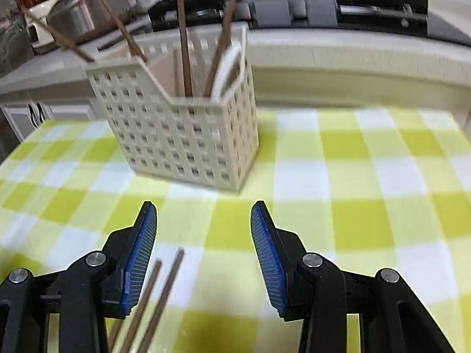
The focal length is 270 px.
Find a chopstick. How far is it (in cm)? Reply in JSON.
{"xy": [223, 41], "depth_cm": 24.0}
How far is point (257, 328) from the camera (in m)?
0.15
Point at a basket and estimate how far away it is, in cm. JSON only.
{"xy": [199, 140], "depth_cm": 23.7}
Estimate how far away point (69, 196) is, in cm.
31.8
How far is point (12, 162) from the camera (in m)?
0.44
